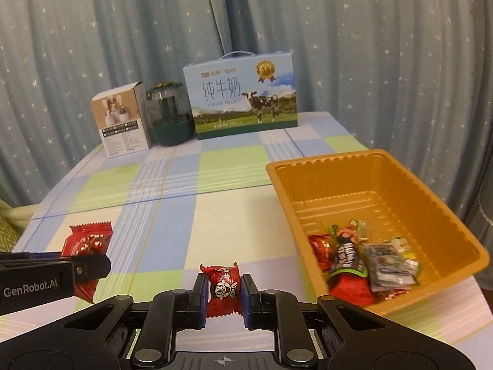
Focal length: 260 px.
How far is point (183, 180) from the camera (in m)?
0.512
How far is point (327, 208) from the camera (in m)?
0.376
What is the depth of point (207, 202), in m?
0.440
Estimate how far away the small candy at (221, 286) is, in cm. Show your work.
Real span ≈ 2.9 cm
Edges: (219, 265), (225, 316)
Apparent span = √((225 - 219)² + (316 - 265)²) = 51 px
Distance from the camera = focal length · real span / apparent span = 260 · 2.9 / 51 = 14.8 cm
